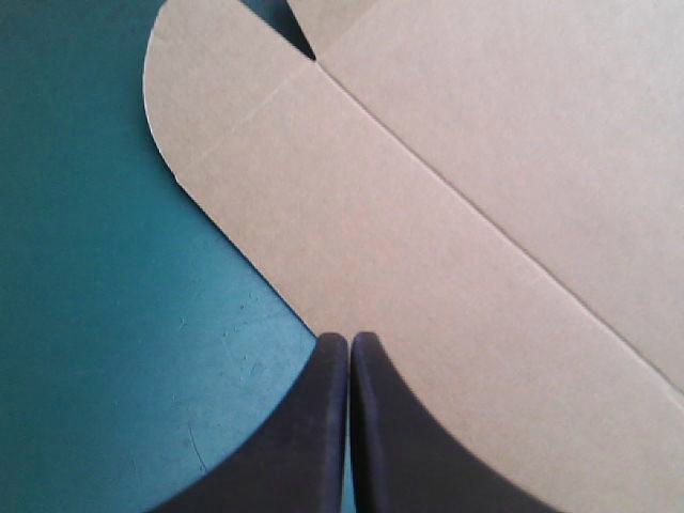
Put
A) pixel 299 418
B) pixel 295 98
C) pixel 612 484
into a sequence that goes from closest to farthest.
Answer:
pixel 299 418
pixel 612 484
pixel 295 98

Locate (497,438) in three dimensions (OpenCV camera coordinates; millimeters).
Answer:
(72, 95, 243)

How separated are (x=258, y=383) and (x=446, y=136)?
0.177 meters

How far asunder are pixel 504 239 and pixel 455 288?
0.136ft

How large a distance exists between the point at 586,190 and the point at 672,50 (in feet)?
0.445

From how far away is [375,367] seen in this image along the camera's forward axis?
3.94 inches

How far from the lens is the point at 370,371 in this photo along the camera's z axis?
3.86 inches

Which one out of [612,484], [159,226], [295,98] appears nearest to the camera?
[612,484]

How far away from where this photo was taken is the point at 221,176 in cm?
29.4

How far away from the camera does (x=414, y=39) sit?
349 mm

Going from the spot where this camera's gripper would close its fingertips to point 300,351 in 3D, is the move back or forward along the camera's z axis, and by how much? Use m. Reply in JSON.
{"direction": "forward", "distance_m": 0.134}

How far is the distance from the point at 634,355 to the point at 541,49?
203mm

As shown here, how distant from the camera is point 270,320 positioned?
261 millimetres

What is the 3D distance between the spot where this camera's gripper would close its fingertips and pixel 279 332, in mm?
141

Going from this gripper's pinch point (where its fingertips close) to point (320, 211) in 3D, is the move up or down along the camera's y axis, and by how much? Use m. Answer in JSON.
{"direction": "up", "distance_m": 0.043}

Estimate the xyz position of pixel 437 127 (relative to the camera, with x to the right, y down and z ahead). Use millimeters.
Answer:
(58, -63, 319)

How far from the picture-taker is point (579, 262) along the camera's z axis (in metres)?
0.284

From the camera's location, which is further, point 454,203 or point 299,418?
point 454,203

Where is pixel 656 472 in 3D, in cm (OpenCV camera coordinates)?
(14.3, 10.9, 24.0)

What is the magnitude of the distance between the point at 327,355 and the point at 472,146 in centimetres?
23.7

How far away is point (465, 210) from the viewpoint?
295 mm

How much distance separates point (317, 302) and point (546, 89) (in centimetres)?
20.3

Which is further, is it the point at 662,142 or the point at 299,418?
the point at 662,142

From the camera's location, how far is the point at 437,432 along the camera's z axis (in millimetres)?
80

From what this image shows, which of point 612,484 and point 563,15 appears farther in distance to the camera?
point 563,15

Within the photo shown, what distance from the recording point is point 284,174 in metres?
0.298

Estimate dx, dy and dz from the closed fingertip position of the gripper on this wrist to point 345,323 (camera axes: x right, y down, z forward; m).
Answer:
(0.001, 0.013, 0.140)
